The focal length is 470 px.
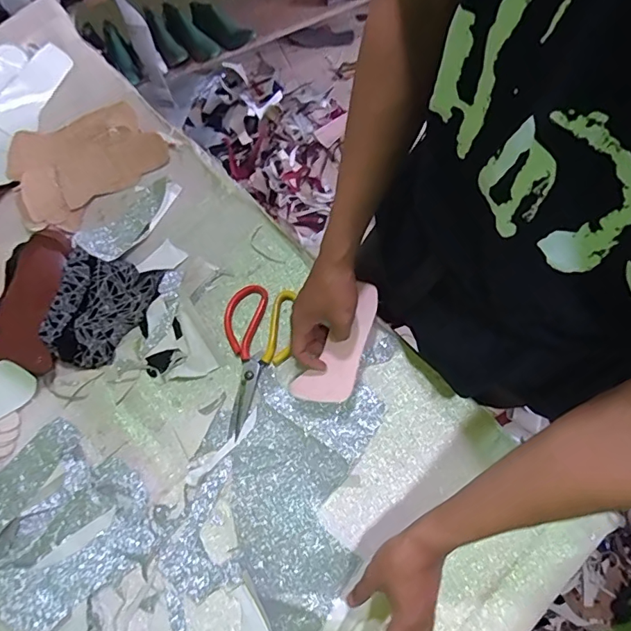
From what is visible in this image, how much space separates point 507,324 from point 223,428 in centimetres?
37.9

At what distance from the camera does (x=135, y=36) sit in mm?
1215

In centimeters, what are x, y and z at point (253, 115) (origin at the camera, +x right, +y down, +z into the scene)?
(-21.0, -68.3, 169.0)

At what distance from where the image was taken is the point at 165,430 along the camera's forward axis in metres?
0.618

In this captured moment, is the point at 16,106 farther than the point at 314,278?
Yes

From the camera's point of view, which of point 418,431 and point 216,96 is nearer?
point 418,431

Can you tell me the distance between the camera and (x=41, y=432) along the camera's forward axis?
62.0cm

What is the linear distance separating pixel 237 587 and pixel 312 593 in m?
0.094

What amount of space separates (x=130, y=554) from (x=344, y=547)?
0.854ft

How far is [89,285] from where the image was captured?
2.205ft

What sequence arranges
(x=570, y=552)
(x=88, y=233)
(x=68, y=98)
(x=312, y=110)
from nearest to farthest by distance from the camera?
(x=570, y=552) → (x=88, y=233) → (x=68, y=98) → (x=312, y=110)

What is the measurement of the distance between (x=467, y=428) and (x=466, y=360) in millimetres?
151

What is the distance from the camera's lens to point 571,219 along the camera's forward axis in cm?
30.0

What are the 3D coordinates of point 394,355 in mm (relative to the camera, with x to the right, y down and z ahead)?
(110, 56, 635)

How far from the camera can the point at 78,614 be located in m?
0.540

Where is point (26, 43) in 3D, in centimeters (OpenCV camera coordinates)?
(-46.1, -43.2, 81.4)

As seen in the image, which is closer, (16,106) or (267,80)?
(16,106)

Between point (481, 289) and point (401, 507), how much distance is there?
1.019 ft

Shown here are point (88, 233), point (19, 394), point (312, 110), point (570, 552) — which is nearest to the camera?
point (570, 552)

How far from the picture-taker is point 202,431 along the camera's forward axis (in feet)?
2.012

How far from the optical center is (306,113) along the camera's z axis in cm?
169.8

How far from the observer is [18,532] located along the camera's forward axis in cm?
56.5

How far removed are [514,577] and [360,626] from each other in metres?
0.193
